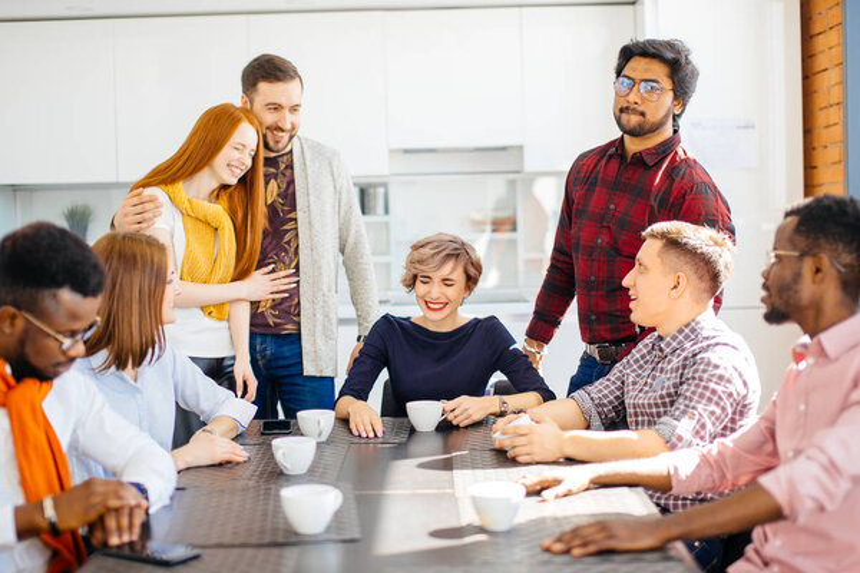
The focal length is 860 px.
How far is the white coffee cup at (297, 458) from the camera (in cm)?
149.3
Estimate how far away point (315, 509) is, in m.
1.186
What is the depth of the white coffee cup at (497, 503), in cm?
119.2
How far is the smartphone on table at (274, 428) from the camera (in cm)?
189.0
